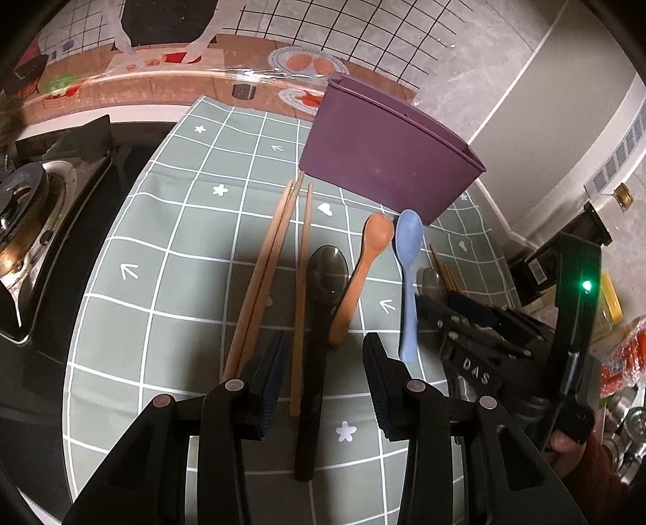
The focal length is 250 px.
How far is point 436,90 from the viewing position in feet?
0.93

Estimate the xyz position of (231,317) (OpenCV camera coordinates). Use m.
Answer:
(-0.060, 0.028, 0.151)

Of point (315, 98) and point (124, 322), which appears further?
point (315, 98)

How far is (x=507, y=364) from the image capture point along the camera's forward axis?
0.349 ft

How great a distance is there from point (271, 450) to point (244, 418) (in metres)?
0.07

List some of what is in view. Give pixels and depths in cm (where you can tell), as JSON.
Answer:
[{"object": "blue spoon", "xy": [409, 263], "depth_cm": 23.4}, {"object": "purple utensil holder", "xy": [384, 154], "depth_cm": 22.1}, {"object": "gas stove", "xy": [40, 222]}, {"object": "dark spoon", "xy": [323, 279], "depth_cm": 19.2}, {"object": "wooden spoon", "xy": [363, 275], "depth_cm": 20.1}, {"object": "green checked cloth", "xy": [170, 283], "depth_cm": 14.3}]

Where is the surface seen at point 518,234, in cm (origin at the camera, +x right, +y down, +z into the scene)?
(29.9, -5.9, 29.3)

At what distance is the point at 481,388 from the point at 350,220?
7.24 inches

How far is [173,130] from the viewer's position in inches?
8.18

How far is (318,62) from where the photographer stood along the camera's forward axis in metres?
0.25

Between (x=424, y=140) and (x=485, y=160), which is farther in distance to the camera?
(x=485, y=160)

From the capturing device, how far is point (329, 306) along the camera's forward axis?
0.18m

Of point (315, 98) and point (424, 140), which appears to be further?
point (315, 98)

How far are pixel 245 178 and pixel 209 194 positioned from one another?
0.141 feet

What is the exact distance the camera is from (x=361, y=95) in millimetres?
173

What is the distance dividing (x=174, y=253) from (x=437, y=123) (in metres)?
0.31

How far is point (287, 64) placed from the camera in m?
0.25

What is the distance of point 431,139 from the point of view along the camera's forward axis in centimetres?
19.7
